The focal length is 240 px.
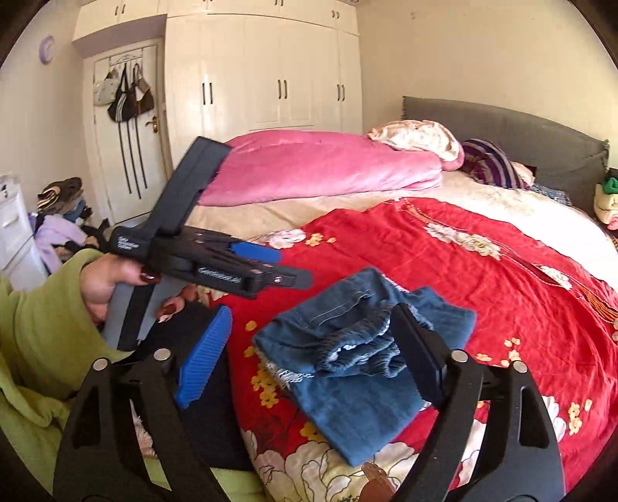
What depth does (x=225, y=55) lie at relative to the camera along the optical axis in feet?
5.427

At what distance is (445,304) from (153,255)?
0.327 meters

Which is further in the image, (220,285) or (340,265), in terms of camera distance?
(340,265)

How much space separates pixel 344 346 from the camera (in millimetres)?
215

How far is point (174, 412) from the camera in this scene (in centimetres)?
4.7

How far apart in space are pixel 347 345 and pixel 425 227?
1.457 feet

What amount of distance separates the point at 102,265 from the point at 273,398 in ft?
0.699

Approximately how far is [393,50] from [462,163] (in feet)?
6.101

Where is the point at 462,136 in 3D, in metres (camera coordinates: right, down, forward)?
(1.389, -0.986, 1.642)

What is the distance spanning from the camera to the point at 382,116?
8.261 feet

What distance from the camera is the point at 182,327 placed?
289 millimetres

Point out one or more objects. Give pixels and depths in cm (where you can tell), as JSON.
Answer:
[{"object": "sheet", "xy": [482, 309], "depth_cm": 28.5}, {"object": "green sleeve", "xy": [42, 340]}, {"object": "door", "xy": [123, 128], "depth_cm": 178.5}, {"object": "pants", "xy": [363, 370], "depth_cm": 20.8}]

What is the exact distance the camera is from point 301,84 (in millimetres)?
2189

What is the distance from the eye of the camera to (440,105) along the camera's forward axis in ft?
5.722

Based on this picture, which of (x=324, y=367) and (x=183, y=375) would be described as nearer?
(x=183, y=375)

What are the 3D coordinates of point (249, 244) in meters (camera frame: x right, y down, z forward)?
(-0.068, -0.003, 0.270)

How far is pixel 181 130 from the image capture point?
1.786 m

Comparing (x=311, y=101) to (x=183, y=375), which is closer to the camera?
(x=183, y=375)
